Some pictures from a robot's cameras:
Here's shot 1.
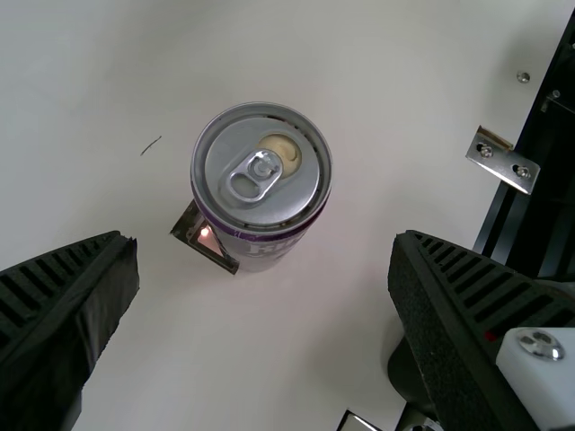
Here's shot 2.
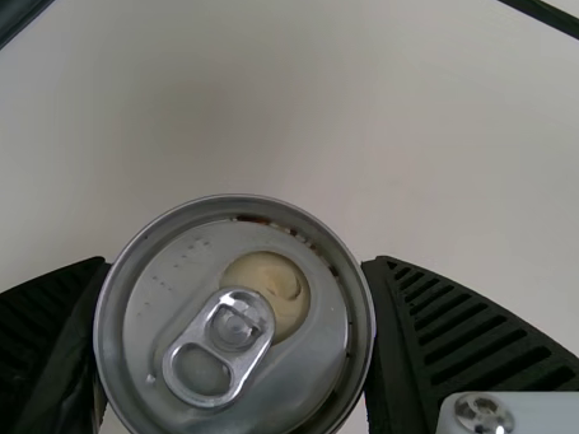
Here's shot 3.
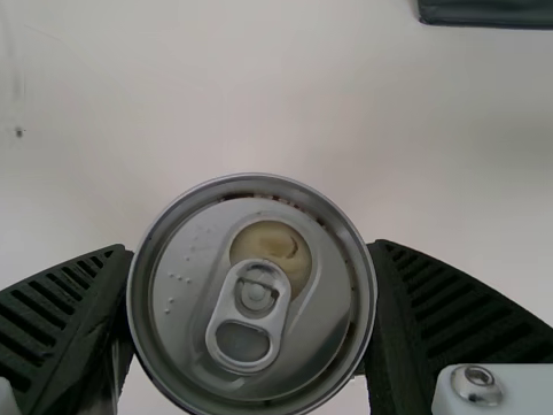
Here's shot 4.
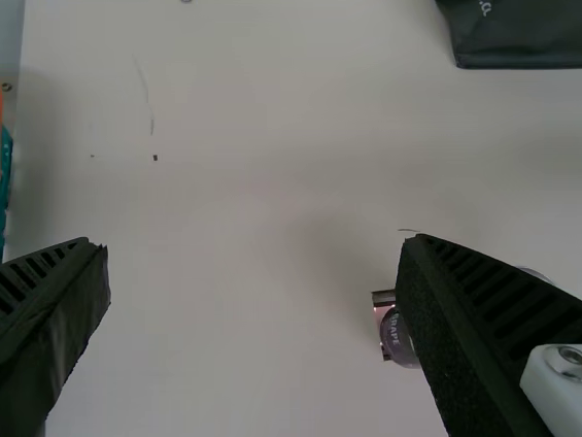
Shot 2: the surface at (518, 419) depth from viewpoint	0.07 m
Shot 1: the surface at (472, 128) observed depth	0.33 m
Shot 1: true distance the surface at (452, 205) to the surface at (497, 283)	0.25 m
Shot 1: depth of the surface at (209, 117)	0.30 m
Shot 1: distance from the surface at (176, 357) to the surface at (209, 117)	0.19 m
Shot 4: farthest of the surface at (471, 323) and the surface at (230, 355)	The surface at (230, 355)
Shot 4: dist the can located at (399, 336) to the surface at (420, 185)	0.16 m
